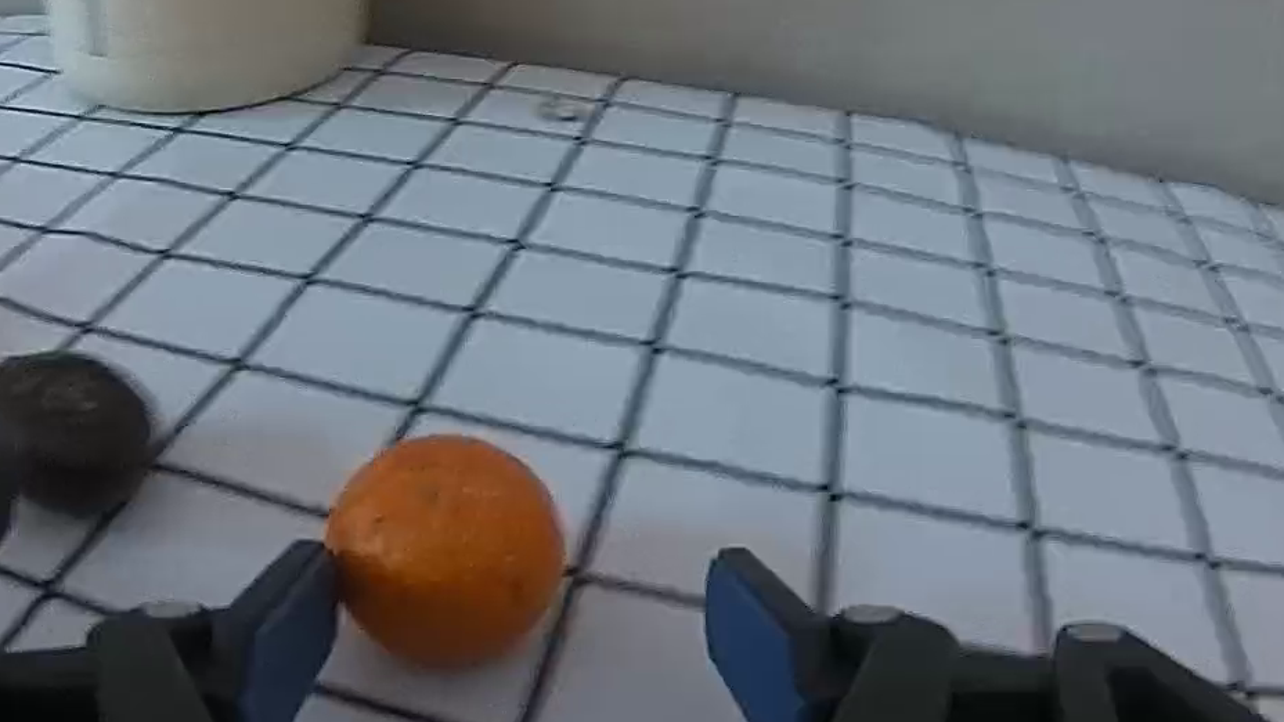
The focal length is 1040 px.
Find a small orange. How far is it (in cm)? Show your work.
Location: (447, 544)
Opposite edges: (415, 437), (480, 662)
Size in the image = √((480 - 415)² + (662 - 437)²) = 234 px
True size ≈ 3.8 cm
Depth = focal length · true size / size in the image = 1040 · 3.8 / 234 = 16.9 cm
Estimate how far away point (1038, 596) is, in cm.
18.7
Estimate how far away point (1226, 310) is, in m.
0.289
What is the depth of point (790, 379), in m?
0.248
